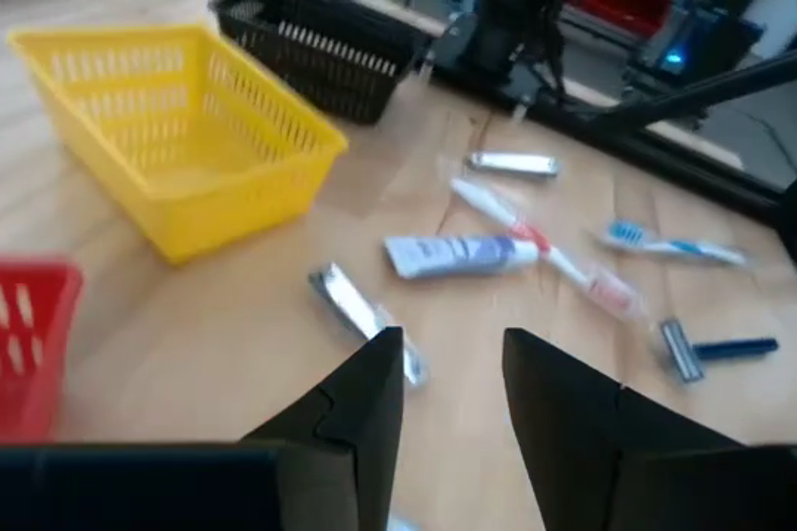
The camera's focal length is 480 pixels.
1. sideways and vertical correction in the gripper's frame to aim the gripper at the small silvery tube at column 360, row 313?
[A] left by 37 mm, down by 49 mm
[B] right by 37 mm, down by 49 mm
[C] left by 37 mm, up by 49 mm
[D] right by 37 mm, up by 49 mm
A
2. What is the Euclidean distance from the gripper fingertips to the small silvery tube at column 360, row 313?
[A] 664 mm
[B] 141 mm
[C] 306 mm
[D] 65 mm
B
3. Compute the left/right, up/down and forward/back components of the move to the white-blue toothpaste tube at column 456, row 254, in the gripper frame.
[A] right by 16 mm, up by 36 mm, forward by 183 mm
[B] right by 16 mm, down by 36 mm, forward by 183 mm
B
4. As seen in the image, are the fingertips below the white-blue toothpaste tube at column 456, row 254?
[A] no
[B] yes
B
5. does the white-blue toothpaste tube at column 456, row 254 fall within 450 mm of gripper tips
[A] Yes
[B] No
A
